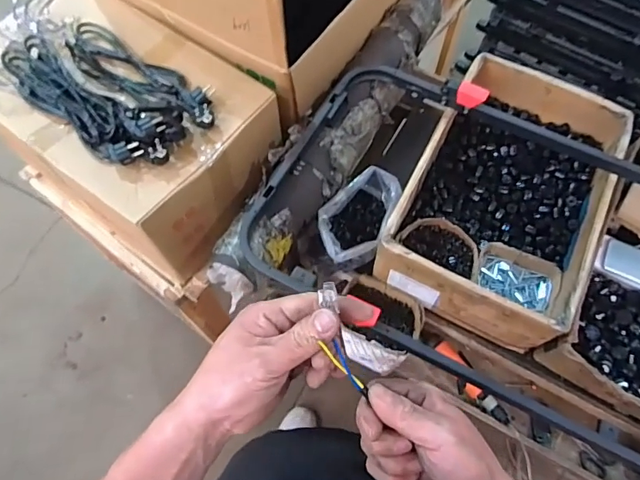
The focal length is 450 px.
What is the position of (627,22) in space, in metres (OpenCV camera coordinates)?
(0.977, -0.688, 1.383)

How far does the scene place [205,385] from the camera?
1.157 ft

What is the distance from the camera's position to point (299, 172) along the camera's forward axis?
81.5 centimetres

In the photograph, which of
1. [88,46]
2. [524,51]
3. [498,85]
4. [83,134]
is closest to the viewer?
[83,134]

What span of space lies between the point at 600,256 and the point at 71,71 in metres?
1.045

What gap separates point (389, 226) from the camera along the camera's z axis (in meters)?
0.793

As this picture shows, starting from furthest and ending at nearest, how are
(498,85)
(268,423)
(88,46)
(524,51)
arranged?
(524,51) → (268,423) → (498,85) → (88,46)

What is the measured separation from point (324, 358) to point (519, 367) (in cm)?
67.3

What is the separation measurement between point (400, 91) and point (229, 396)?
76.5 centimetres

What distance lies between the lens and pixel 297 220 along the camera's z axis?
83.5cm

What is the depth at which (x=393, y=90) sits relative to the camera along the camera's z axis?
92.9cm

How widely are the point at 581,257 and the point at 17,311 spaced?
67.94 inches

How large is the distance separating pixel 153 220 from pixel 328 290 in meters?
0.481

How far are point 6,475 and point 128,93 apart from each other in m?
1.301

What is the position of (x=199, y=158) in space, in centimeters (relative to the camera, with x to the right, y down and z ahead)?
(-20.0, -13.7, 77.8)

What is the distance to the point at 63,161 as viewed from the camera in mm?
762

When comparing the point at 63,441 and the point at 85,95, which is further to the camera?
the point at 63,441

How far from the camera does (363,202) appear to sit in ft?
3.116

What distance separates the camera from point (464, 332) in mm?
891

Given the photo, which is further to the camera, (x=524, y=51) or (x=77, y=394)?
(x=524, y=51)

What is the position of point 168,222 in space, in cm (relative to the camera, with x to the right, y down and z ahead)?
(-25.3, -2.9, 78.3)

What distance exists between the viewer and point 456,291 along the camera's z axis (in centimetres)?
76.7

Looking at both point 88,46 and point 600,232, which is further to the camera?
point 88,46
